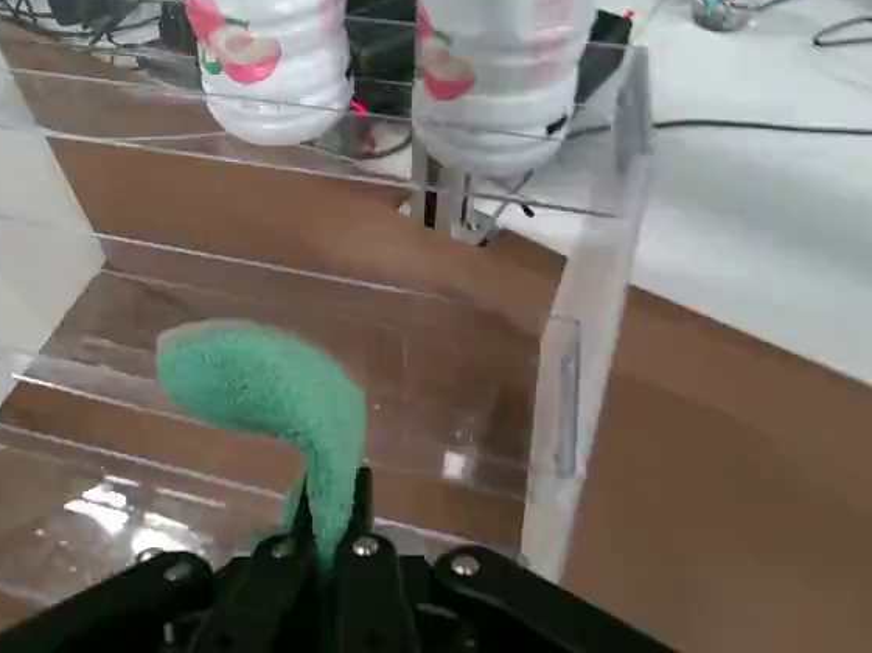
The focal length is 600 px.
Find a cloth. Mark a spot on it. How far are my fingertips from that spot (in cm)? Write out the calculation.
Where the fingertips would meet: at (343, 493), depth ≈ 15.6 cm
Cloth: at (279, 405), depth ≈ 14.2 cm
Ahead = object depth − fingertip depth = 14.2 − 15.6 = -1.4 cm
Right of the fingertips ≈ -1.4 cm
Down from the fingertips ≈ -2.6 cm
Distance = √(ahead² + right² + down²) = √((-1.4)² + (-1.4)² + (-2.6)²) = 3.3 cm
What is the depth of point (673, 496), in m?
0.347
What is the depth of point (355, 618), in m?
0.081
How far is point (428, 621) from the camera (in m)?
0.101
